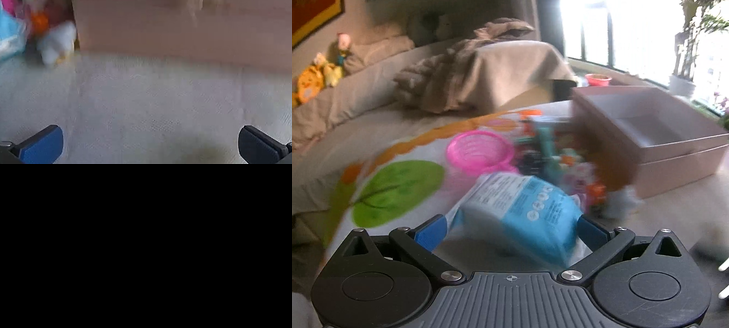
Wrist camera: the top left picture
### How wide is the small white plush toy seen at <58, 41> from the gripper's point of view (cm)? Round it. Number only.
3

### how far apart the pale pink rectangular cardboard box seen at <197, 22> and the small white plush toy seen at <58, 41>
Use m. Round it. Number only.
0.11

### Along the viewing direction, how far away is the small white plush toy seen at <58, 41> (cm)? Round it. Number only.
21

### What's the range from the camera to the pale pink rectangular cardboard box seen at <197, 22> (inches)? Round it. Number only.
8

